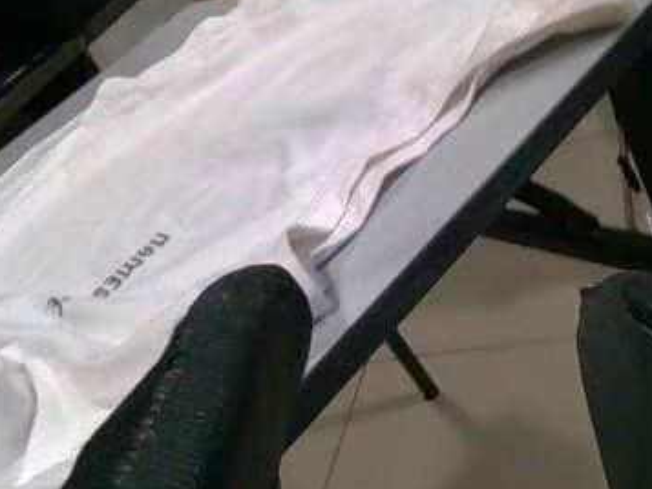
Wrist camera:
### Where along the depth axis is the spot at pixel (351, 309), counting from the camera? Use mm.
282 millimeters.

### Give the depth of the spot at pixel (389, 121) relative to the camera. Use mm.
377 millimeters.

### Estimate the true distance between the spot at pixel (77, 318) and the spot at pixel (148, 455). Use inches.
13.8 inches.

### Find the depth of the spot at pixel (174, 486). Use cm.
6.1 centimeters.

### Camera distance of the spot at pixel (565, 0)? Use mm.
355 millimeters.

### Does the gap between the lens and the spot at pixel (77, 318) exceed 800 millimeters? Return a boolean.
False

